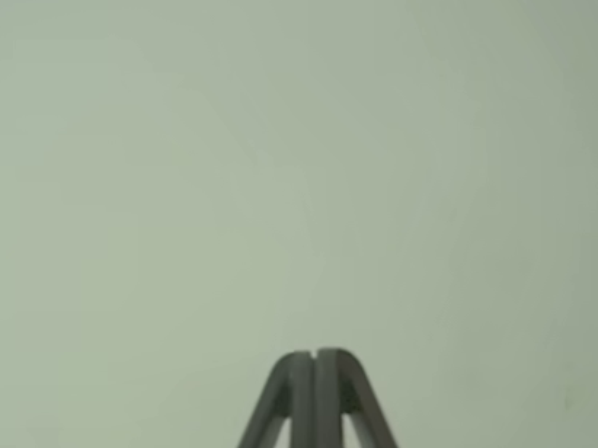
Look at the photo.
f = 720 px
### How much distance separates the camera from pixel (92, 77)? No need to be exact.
23 in

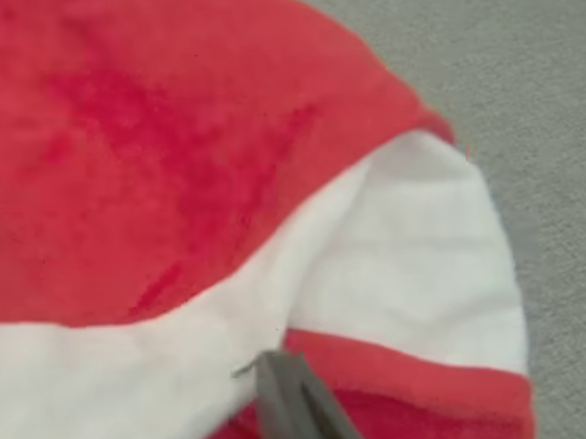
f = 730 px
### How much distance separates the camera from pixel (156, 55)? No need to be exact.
6 in

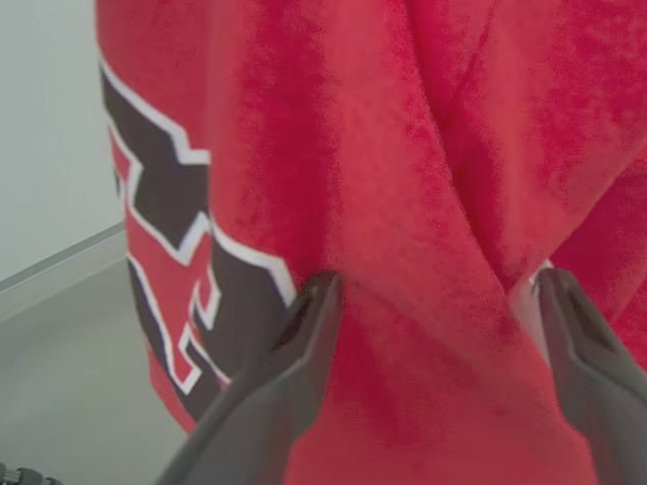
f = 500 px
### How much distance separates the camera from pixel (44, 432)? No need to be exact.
23 in

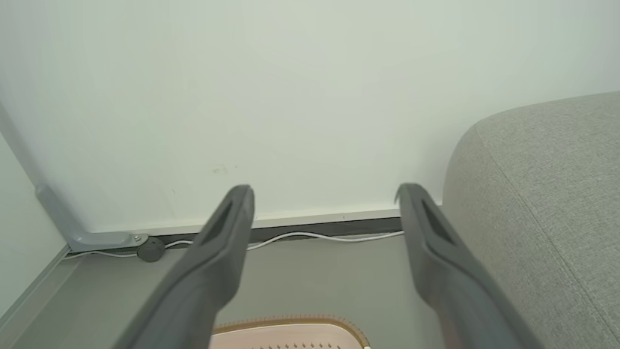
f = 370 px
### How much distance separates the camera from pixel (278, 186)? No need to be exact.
30 in

